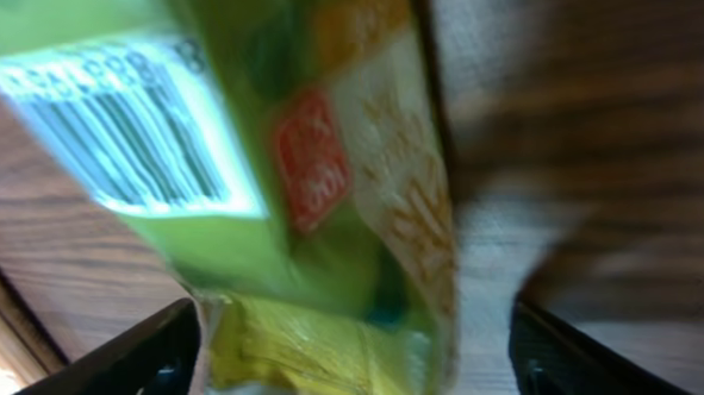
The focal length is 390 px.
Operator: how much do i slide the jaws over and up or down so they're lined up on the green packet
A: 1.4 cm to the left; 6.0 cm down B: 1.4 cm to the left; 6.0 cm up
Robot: B: 1.4 cm to the left; 6.0 cm up
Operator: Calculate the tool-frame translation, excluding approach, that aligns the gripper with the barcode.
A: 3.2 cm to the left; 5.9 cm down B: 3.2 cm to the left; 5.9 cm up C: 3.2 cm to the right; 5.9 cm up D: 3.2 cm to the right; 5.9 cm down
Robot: B: 3.2 cm to the left; 5.9 cm up
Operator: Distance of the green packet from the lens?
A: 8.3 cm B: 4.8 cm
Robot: B: 4.8 cm
